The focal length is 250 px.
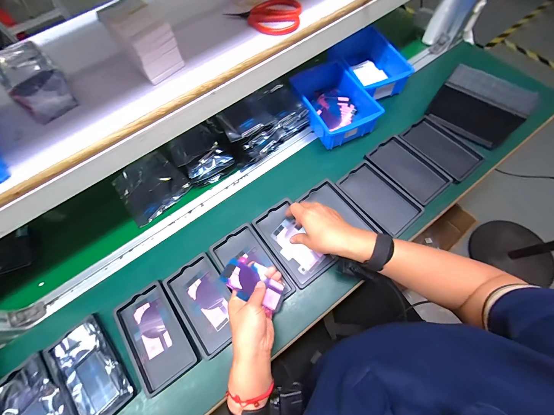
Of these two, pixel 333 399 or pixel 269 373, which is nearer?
pixel 333 399

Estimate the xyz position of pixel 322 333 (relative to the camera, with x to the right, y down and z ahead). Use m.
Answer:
(0.115, 0.317, 0.618)

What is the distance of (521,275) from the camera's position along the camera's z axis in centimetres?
119.0

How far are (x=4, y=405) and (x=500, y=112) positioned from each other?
1.01 metres

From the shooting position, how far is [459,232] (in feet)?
3.17

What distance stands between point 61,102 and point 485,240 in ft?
5.30

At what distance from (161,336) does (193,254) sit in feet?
0.49

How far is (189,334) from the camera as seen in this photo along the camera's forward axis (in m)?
0.42

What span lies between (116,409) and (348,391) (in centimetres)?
36.9

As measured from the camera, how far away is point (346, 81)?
580mm

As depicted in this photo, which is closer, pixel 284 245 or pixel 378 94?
pixel 284 245

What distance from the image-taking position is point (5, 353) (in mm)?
431

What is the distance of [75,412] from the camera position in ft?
1.26

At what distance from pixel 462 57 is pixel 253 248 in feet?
2.55

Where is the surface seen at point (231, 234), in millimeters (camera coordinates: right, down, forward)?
(-89, 52, 479)

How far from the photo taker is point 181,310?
0.43 m

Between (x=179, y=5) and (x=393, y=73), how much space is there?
0.51 meters

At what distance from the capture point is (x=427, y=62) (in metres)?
0.68

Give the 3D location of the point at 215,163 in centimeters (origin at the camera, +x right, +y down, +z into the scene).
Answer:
(-12.8, -9.2, 51.2)

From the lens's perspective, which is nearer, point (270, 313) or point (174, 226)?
point (270, 313)

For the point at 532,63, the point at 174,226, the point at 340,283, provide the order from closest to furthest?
the point at 340,283, the point at 174,226, the point at 532,63

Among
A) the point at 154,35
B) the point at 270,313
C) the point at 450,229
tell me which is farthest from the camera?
the point at 450,229

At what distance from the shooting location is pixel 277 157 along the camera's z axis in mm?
563
